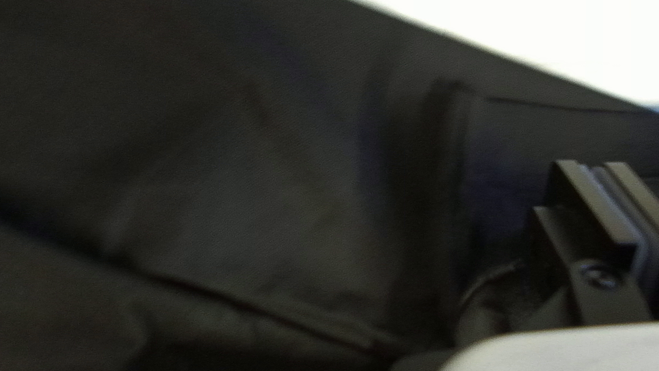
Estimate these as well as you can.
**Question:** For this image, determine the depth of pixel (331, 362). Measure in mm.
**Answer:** Around 229mm

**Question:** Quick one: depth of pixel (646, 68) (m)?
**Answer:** Around 0.256m

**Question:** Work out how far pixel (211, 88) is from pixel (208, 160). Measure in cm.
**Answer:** Around 2.7cm

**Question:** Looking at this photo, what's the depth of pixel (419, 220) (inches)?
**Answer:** Around 8.9in

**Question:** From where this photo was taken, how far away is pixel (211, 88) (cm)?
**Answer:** Around 21.5cm

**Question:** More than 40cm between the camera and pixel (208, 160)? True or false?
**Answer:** False

